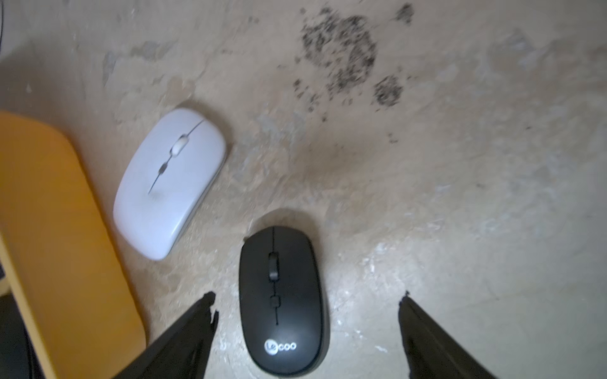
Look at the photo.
In the wrist camera image, the vertical offset of the black mouse @ [285, 333] from the gripper's pointing line is 5.0 cm down.
The Euclidean distance from the gripper fingertips to the matte white mouse @ [178, 159] is 12.1 cm.
To line the gripper up with the black mouse @ [285, 333], it needs to move 1.1 cm to the left.
The along-axis distance from the fingertips to the black mouse @ [285, 333] works out to 2.0 cm.
